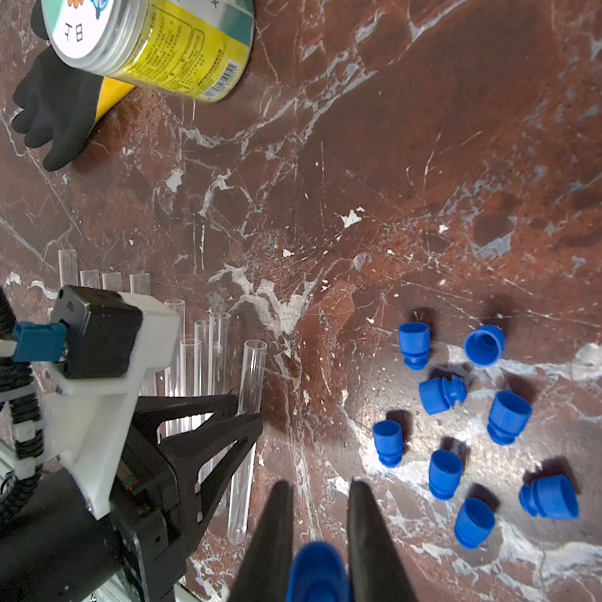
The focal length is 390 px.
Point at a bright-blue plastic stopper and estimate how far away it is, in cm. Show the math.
Position in the image: (413, 331)
Endpoints: (414, 322), (414, 370)
Span in the image = 370 - 322 = 48 px
Actual span ≈ 2.3 cm
Distance = focal length · actual span / span in the image = 390 · 2.3 / 48 = 18.7 cm
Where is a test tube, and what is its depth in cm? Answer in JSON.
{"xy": [255, 348], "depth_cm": 27.3}
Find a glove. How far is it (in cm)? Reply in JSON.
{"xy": [61, 96], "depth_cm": 34.1}
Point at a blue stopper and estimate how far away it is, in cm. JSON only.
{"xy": [548, 500], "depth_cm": 16.8}
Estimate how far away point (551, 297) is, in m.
0.17
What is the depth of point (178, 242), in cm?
30.7
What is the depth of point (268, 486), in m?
0.28
